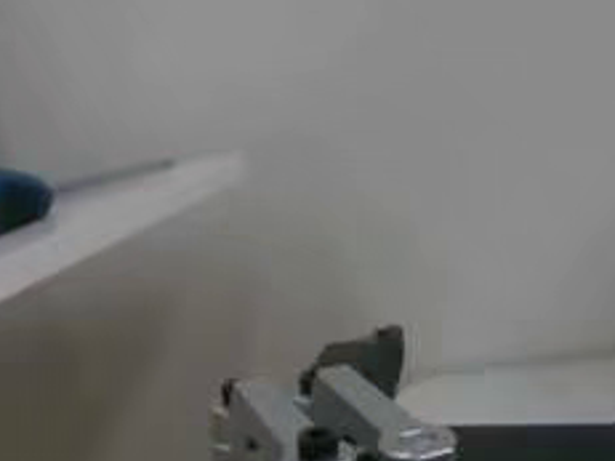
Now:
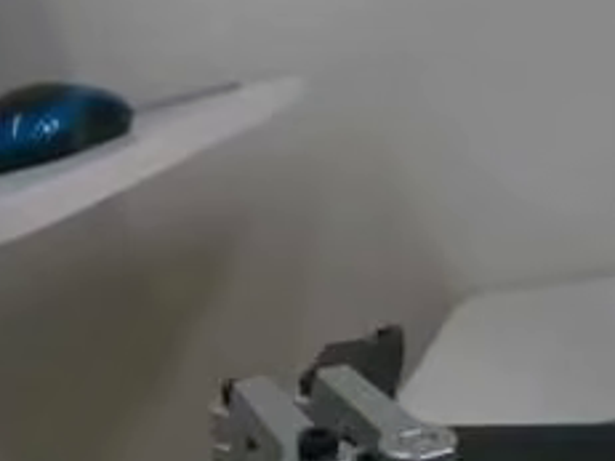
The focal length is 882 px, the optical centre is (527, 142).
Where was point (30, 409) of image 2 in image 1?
out of view
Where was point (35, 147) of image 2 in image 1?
out of view
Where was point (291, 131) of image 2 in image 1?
[230, 206]
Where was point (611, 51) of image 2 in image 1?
[559, 133]
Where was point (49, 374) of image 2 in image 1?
out of view
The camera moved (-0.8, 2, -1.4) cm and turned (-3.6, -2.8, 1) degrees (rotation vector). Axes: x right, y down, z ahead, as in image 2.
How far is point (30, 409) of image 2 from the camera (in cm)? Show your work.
Same point in image 1: out of view, so can't triangulate
Estimated depth ≈ 90.9 cm
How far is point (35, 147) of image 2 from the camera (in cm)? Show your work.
Same point in image 1: out of view, so can't triangulate
Estimated depth ≈ 44.3 cm
